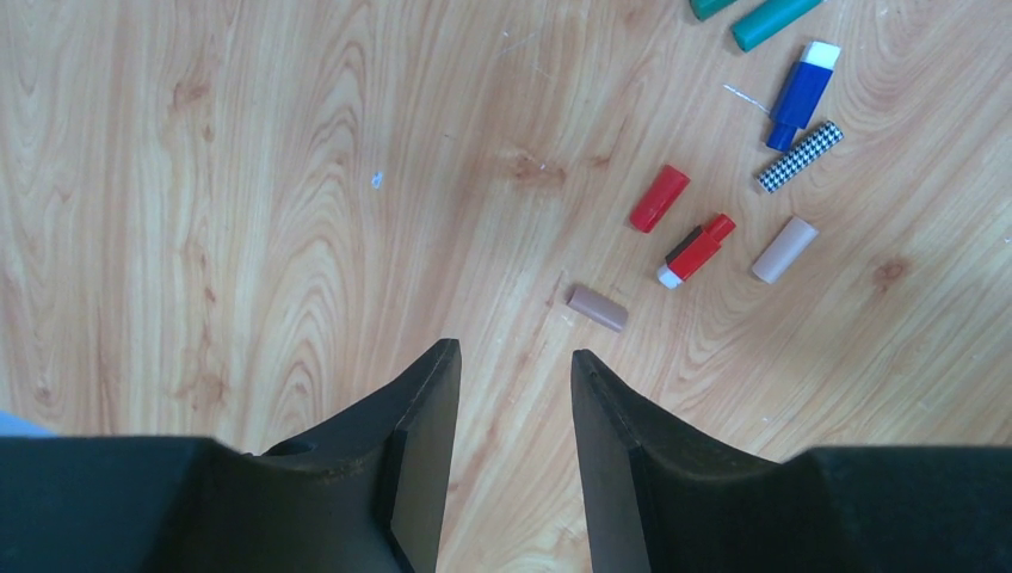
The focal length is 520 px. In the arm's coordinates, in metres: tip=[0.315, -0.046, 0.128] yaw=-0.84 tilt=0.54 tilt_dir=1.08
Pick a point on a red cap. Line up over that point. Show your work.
Red cap: pixel (668, 185)
Where the gripper would land: (565, 246)
Offset right in the image ≈ 0.046 m
Offset up in the image ≈ 0.033 m
Image right, in the arm's axes = (cos(yaw), sin(yaw)) = (cos(-0.84), sin(-0.84)) = (0.667, -0.745)
Image up, in the arm's axes = (-sin(yaw), cos(yaw)) = (0.745, 0.667)
Move = offset right · image right + offset up · image up = 0.046 · (0.667, -0.745) + 0.033 · (0.745, 0.667) = (0.055, -0.012) m
Target = tip + move = (0.315, -0.046) + (0.055, -0.012) = (0.370, -0.058) m
Distance to move = √(0.055² + (-0.012)²) = 0.056 m
Lined up to begin with (within 0.02 m)? 0.056 ≥ 0.02, so no
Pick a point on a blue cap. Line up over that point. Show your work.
Blue cap: pixel (782, 136)
Where the gripper would land: (565, 246)
Offset right in the image ≈ 0.088 m
Offset up in the image ≈ 0.055 m
Image right, in the arm's axes = (cos(yaw), sin(yaw)) = (cos(-0.84), sin(-0.84)) = (0.667, -0.745)
Image up, in the arm's axes = (-sin(yaw), cos(yaw)) = (0.745, 0.667)
Move = offset right · image right + offset up · image up = 0.088 · (0.667, -0.745) + 0.055 · (0.745, 0.667) = (0.100, -0.029) m
Target = tip + move = (0.315, -0.046) + (0.100, -0.029) = (0.415, -0.075) m
Distance to move = √(0.100² + (-0.029)²) = 0.104 m
Lined up to begin with (within 0.02 m)? 0.104 ≥ 0.02, so no
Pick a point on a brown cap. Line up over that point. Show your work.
Brown cap: pixel (588, 303)
Where the gripper would land: (565, 246)
Offset right in the image ≈ 0.014 m
Offset up in the image ≈ -0.026 m
Image right, in the arm's axes = (cos(yaw), sin(yaw)) = (cos(-0.84), sin(-0.84)) = (0.667, -0.745)
Image up, in the arm's axes = (-sin(yaw), cos(yaw)) = (0.745, 0.667)
Move = offset right · image right + offset up · image up = 0.014 · (0.667, -0.745) + (-0.026) · (0.745, 0.667) = (-0.010, -0.028) m
Target = tip + move = (0.315, -0.046) + (-0.010, -0.028) = (0.305, -0.074) m
Distance to move = √((-0.010)² + (-0.028)²) = 0.030 m
Lined up to begin with (within 0.02 m)? 0.030 ≥ 0.02, so no
